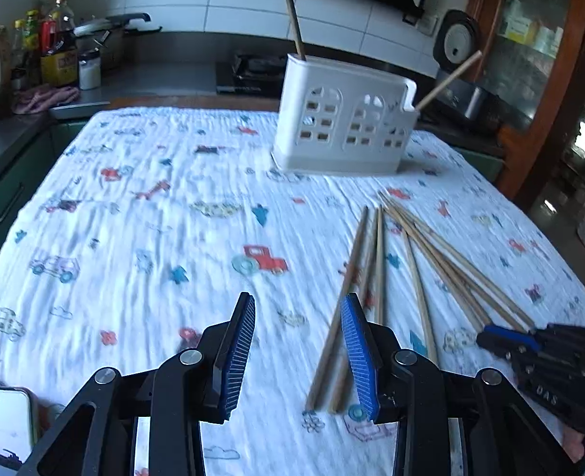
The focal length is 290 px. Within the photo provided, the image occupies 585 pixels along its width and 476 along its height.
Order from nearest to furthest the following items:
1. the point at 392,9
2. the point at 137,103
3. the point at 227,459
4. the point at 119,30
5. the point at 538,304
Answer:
the point at 227,459, the point at 538,304, the point at 137,103, the point at 119,30, the point at 392,9

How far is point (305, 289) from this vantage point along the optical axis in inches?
9.25

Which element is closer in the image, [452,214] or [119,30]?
[452,214]

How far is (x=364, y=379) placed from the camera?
0.078m

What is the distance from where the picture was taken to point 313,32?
3.199 ft

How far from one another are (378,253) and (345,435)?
174 mm

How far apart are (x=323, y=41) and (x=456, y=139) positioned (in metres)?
0.663

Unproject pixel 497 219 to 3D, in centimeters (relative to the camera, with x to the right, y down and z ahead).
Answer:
(33.5, -2.7, 39.7)

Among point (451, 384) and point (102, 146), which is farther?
point (102, 146)

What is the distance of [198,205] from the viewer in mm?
289

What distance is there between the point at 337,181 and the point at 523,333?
28.9 cm

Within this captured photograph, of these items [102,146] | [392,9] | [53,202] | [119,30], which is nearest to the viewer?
[53,202]

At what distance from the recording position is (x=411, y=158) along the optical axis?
505mm

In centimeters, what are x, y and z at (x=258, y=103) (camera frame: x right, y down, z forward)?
(-7.4, -29.0, 58.6)

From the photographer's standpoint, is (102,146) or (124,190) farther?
(102,146)

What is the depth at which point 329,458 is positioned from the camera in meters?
0.139

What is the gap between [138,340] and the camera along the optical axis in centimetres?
17.2

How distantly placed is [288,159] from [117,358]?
0.296 m

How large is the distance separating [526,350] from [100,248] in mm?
371

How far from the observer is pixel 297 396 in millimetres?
168

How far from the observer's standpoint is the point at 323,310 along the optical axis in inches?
8.77

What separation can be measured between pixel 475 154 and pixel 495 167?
171mm

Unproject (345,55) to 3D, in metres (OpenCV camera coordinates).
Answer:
(0.220, -0.767, 1.056)
